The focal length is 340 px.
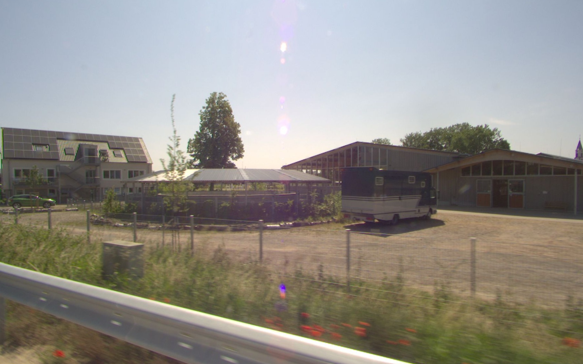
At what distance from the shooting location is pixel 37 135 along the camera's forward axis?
4916cm

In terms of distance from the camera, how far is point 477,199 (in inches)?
1367

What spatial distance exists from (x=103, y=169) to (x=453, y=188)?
48.9 metres

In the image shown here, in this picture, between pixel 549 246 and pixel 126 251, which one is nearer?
pixel 126 251

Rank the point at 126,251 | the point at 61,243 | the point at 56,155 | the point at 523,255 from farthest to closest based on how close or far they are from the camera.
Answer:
the point at 56,155, the point at 523,255, the point at 61,243, the point at 126,251

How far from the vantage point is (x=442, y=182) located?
37.7 m

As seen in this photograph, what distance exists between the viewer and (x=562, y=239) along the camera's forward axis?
17.9 metres

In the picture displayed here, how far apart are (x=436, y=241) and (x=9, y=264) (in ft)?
54.4

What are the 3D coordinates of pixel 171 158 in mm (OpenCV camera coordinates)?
(-4121, -769, 11521)

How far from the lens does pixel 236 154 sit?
48743 mm

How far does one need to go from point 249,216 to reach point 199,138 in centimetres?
2595

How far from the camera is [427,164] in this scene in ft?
128

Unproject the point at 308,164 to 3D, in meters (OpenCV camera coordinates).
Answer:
(2.90, -2.75, 57.02)

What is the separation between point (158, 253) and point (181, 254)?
2.56 ft

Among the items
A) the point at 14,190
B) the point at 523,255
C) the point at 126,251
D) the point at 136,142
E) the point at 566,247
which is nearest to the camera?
the point at 126,251

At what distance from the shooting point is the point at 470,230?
21.0 metres

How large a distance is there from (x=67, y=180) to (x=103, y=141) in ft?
30.1

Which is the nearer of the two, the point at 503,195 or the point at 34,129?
the point at 503,195

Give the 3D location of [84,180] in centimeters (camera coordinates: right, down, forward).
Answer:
(-3116, -23, 4990)

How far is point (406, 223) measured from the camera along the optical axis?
24004 millimetres

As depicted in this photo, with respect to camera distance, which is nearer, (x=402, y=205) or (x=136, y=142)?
(x=402, y=205)

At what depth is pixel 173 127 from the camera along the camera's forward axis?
37.6 feet

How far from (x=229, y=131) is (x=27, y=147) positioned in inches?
1134
